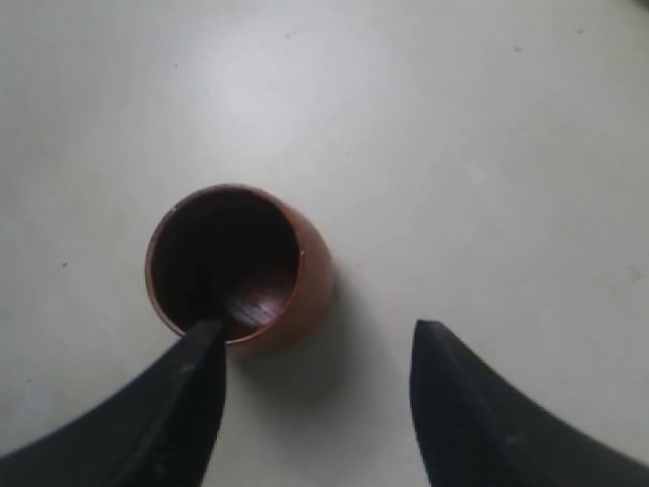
Q: Is the spot at <558, 317> further back in the scene than the spot at <265, 92>?
A: No.
Q: Estimate how far from the lens the spot at <464, 458> is. Measure in metres.
A: 0.084
Q: Quick check: how far is the spot at <536, 350> from the spot at <464, 458>? Measure in metres.
A: 0.182
